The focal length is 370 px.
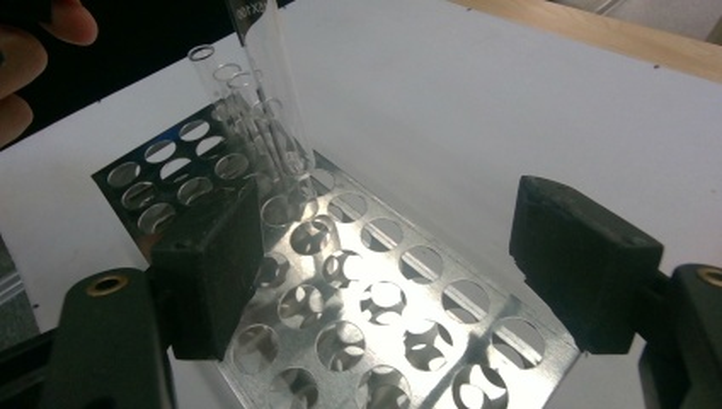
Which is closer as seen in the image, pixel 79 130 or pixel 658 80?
pixel 658 80

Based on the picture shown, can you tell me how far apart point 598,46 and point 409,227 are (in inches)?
14.27

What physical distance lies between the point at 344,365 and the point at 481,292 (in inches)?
2.35

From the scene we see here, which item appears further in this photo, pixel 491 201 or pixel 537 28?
pixel 537 28

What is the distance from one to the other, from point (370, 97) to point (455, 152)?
10.3 centimetres

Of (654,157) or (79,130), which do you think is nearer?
(654,157)

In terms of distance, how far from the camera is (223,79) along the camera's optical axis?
7.52 inches

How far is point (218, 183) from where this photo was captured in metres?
0.197

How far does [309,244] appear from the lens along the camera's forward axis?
0.551 ft

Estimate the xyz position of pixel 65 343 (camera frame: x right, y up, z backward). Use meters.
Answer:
(-0.044, -0.021, -0.055)

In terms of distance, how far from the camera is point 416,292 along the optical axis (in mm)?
149

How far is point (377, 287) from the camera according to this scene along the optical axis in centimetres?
15.2

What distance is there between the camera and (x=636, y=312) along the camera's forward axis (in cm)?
7.4

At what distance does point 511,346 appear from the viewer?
0.433ft

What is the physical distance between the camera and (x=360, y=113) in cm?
33.3

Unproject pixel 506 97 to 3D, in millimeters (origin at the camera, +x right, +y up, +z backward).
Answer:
(129, 95, -324)

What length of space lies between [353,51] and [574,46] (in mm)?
221

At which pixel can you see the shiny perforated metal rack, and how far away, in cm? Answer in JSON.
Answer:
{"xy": [366, 288], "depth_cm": 15.2}
